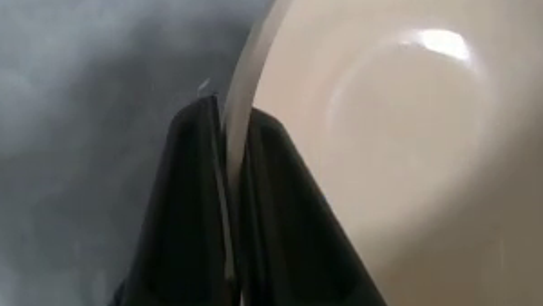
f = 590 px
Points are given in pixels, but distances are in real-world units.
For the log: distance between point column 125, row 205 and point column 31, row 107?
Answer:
0.146 m
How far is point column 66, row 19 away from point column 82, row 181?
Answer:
0.173 m
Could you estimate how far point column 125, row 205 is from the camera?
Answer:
0.638 m
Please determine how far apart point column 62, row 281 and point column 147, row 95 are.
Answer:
0.229 m
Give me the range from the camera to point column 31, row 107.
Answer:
0.594 m
